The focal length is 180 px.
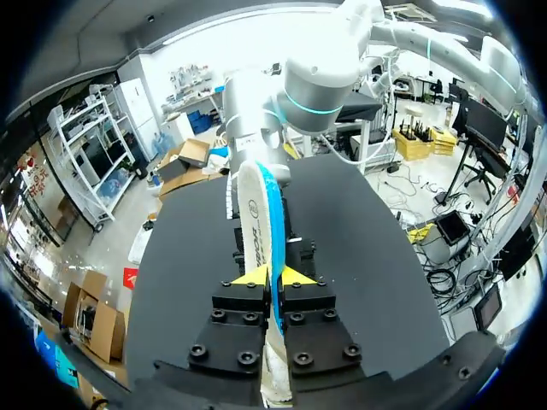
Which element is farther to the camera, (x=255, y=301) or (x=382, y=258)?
(x=382, y=258)

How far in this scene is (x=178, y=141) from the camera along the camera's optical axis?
9.596 feet

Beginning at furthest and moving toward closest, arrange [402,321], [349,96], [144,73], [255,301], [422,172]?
[144,73]
[422,172]
[349,96]
[402,321]
[255,301]

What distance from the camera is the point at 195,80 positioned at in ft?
11.236

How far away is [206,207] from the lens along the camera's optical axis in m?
0.517

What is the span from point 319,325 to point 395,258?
33.0cm

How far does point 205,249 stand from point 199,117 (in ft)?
13.227

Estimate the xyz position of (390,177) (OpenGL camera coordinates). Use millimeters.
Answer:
(1147, 233, -1539)

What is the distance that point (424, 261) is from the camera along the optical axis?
0.794 metres

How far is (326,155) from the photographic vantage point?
0.590m

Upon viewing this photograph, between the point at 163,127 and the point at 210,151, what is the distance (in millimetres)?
2518

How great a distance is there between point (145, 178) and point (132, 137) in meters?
0.996

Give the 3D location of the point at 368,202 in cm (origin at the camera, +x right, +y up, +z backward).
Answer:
(23.5, -0.4, -41.3)

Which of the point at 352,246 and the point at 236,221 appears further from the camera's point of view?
the point at 236,221

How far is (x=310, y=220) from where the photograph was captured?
0.410m

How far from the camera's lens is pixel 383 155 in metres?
1.521

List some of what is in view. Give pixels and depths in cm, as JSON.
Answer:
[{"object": "insole", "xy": [257, 214], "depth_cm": 11.6}]

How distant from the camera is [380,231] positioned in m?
0.348
